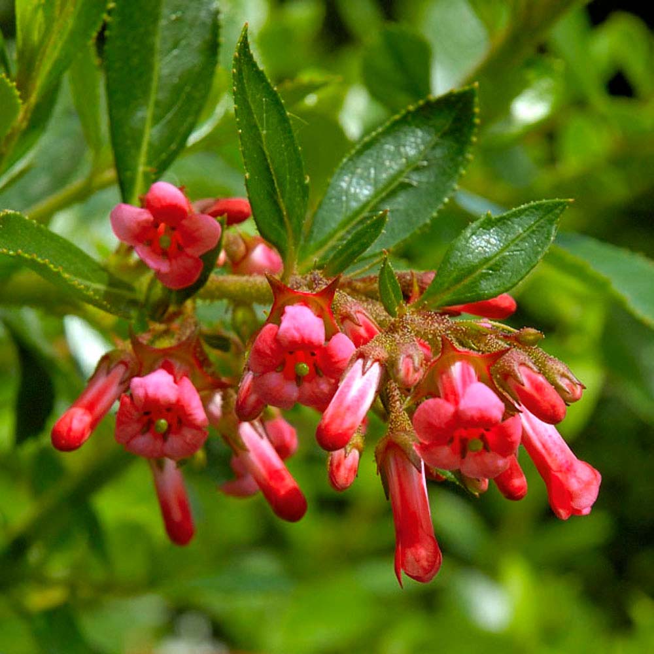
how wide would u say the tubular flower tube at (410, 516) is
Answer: 0.004 m.
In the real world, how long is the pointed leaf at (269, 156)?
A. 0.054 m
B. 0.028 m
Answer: B
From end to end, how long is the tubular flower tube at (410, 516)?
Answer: 0.016 m.
